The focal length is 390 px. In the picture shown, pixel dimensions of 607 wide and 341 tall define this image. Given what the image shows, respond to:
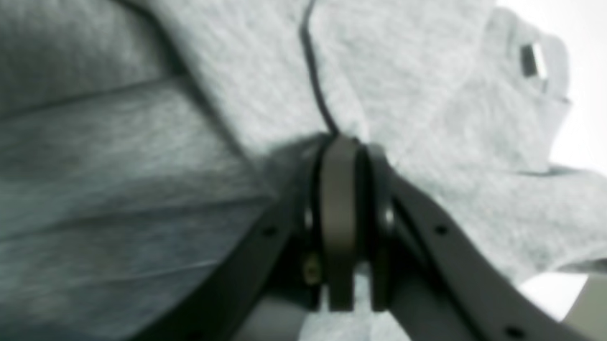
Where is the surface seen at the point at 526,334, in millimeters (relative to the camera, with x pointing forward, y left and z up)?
(53, -33, -24)

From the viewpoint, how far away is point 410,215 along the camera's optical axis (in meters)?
0.09

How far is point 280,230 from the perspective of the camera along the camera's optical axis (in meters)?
0.09

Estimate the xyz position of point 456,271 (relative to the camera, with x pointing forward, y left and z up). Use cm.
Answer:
(6.8, -2.8, -1.8)

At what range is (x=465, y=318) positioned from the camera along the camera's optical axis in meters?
0.06

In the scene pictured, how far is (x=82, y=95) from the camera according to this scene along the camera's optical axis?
0.384ft

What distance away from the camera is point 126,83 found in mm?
114

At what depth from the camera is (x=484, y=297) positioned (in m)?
0.06

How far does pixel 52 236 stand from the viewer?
122 millimetres

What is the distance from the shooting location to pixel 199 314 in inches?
2.50

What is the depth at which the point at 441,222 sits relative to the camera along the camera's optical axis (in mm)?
83
